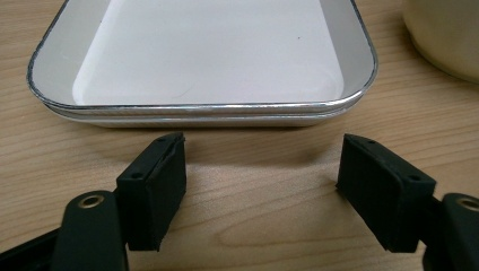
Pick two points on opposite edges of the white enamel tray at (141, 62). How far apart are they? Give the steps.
Real size ≈ 15.0 cm
Edge pixels: (31, 63), (376, 63)
Size in pixels = 376 − 31 = 345 px
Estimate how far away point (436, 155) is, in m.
0.113
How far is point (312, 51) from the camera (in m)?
0.139
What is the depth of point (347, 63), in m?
0.127
